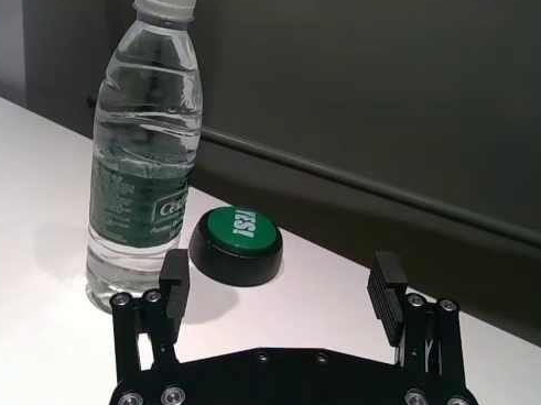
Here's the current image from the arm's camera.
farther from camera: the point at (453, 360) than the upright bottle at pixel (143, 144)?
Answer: nope
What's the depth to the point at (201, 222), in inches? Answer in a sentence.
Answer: Relative to the camera, the point at (201, 222) sits at a depth of 15.0 in.
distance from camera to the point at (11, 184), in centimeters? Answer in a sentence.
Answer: In camera coordinates, the point at (11, 184) has a depth of 40.3 cm.
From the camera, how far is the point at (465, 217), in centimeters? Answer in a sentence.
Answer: The point at (465, 217) has a depth from the camera of 71.3 cm.
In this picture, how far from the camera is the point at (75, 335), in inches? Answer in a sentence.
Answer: The camera sees the point at (75, 335) at a depth of 11.1 in.
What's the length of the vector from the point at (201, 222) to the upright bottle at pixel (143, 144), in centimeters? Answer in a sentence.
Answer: The distance separating the point at (201, 222) and the upright bottle at pixel (143, 144) is roughly 14.6 cm.
